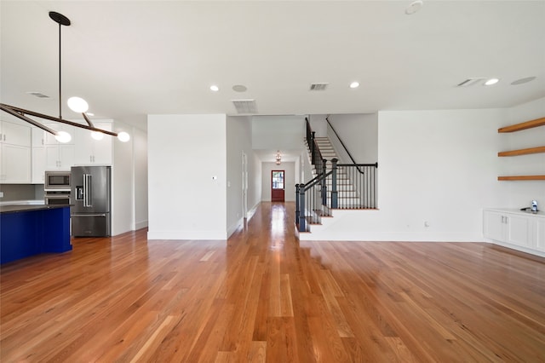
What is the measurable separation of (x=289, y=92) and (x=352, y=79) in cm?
103

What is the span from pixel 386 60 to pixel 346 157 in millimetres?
4471

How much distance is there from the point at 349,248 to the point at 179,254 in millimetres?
3247

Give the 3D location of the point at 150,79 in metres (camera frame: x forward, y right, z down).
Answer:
(3.06, -1.82, -1.51)

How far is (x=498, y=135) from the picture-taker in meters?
4.46

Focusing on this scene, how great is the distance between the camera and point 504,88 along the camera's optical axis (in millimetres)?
3426

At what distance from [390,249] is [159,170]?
5.23 meters

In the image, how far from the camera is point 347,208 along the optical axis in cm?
484

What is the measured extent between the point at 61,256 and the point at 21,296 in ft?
5.59

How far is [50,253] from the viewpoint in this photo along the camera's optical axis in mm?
3873

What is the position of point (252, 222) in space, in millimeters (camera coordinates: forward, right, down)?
(6723, -653, 1347)

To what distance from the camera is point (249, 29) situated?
2047 millimetres

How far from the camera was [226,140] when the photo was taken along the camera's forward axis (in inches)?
189

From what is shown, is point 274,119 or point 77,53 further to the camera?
point 274,119

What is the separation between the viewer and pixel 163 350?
61.9 inches

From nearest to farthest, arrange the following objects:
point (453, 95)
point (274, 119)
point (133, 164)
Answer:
point (453, 95), point (133, 164), point (274, 119)

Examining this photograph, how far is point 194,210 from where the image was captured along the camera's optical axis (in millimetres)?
4793

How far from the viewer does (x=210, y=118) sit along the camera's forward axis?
15.5 ft

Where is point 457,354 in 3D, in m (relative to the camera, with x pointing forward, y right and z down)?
(1.55, 1.39, 1.29)

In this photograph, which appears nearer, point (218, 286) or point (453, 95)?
point (218, 286)

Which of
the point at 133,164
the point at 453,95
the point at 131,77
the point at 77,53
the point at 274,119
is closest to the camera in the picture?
the point at 77,53

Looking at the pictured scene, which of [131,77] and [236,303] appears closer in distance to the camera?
[236,303]

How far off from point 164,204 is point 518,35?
6088mm
